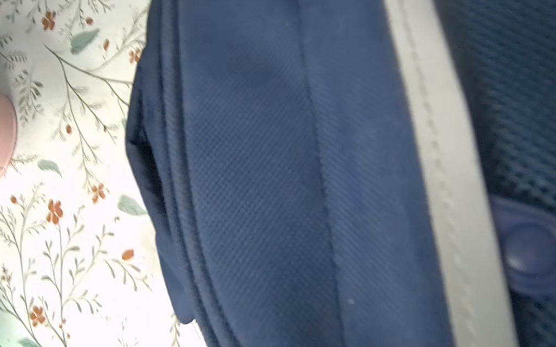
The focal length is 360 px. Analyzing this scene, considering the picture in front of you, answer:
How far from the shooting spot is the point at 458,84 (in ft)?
0.209

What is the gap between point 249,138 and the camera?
0.079m

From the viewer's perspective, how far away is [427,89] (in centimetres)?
6.5

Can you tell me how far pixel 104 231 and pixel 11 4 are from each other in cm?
24.3

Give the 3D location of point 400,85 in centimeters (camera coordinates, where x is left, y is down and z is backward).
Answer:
(-2.2, -1.4, -6.7)

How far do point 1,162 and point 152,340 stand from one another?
0.671 ft

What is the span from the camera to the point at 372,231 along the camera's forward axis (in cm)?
6.9

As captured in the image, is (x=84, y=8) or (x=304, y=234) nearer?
(x=304, y=234)

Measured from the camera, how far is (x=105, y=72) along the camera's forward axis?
0.966 feet

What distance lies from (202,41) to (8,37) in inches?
14.30

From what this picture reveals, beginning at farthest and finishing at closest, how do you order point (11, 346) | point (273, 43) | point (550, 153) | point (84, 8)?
point (84, 8), point (11, 346), point (273, 43), point (550, 153)

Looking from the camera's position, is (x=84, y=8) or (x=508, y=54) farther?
(x=84, y=8)

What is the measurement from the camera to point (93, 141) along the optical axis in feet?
0.931

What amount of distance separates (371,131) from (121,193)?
23.8 centimetres

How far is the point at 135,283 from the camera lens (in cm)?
24.6

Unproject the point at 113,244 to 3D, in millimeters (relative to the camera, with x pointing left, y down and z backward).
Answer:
(120, 49, -258)

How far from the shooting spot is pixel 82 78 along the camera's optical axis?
0.302 m

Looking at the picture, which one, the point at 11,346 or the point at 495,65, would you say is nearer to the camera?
the point at 495,65

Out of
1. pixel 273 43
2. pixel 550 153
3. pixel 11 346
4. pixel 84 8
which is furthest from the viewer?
pixel 84 8

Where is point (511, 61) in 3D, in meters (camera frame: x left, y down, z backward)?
(-0.039, -0.017, -0.064)

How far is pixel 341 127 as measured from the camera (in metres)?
0.073
